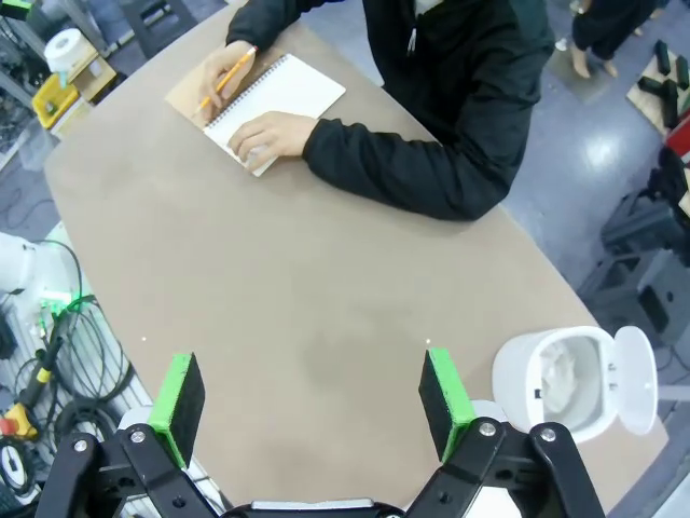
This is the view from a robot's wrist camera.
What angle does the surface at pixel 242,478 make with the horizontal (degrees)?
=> ~0 degrees.
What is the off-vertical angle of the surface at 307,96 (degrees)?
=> ~89 degrees.
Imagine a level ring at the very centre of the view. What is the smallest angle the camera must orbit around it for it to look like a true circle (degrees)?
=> ~13 degrees.
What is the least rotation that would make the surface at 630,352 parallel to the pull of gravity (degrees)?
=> ~16 degrees.
